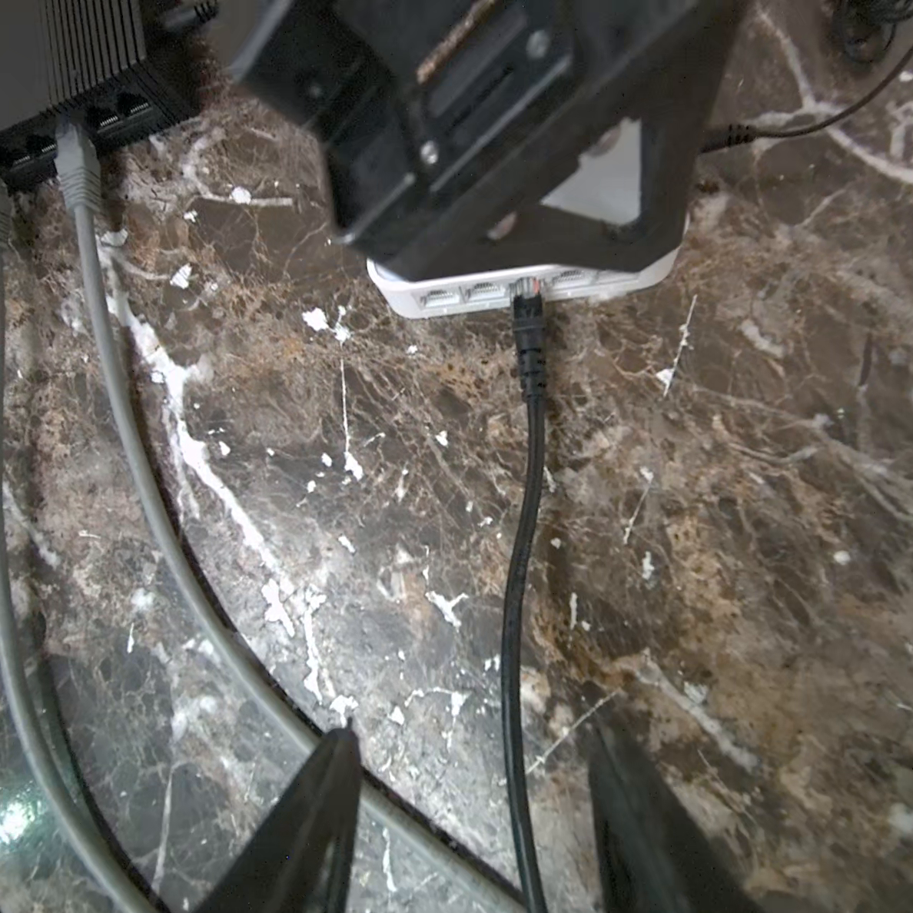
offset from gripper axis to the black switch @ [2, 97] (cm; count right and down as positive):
-18.7, -11.4
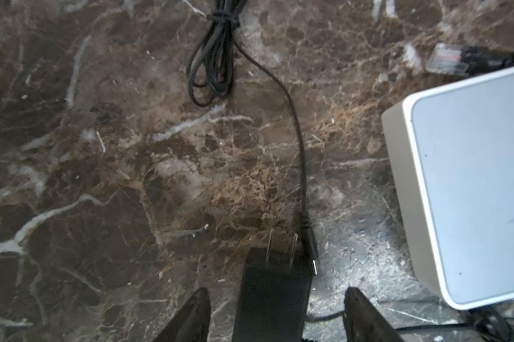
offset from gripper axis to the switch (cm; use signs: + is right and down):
10.4, -4.3
